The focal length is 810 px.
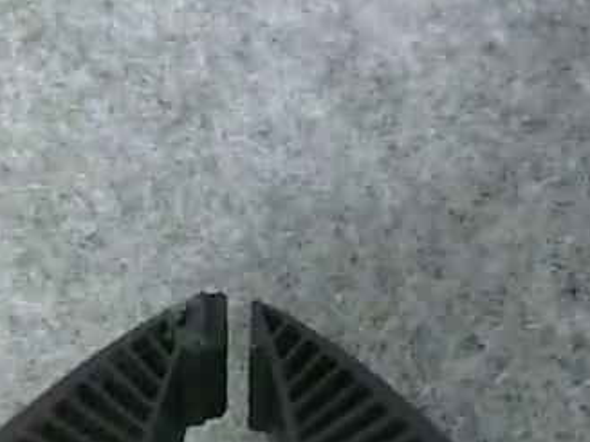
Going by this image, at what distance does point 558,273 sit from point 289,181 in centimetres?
5.1

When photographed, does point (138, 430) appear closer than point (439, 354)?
Yes

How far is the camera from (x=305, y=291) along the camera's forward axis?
14.5cm

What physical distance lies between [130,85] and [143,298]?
0.039 meters

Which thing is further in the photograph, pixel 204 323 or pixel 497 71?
pixel 497 71

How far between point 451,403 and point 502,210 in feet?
0.116

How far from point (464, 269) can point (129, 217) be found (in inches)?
2.40

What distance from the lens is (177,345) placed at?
0.383 feet

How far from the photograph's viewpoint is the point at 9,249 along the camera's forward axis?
14.6 centimetres

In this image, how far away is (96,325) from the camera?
0.473ft

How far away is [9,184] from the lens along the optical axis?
148mm

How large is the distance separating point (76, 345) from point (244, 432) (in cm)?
3.3

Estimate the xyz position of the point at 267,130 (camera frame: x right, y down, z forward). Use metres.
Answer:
(-0.005, -0.017, 0.149)

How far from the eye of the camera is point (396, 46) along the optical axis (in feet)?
0.495

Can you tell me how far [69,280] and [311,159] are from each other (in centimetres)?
4.8

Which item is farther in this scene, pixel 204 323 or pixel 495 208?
pixel 495 208

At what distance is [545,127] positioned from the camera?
5.87 inches

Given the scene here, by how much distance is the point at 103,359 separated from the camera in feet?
0.368

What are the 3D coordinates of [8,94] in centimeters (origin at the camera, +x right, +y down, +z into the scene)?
(-5.3, -2.3, 15.0)

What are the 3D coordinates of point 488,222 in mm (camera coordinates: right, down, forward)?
(35, 0, 147)

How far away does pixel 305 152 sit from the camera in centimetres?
14.8
